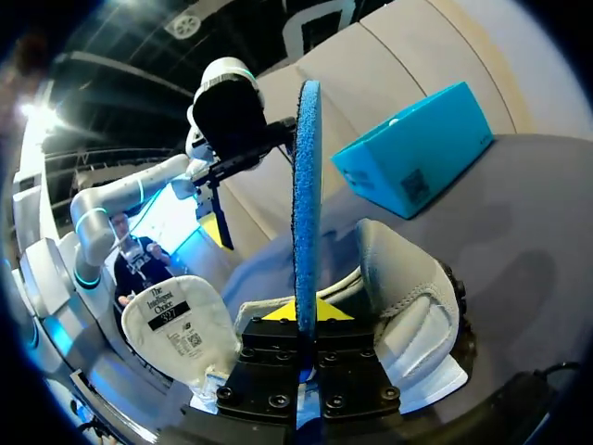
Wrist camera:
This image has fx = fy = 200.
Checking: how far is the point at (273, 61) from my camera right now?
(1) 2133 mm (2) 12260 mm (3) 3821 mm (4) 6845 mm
3
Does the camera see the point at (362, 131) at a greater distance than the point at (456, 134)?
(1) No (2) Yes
2
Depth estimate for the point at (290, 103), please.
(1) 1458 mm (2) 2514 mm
1
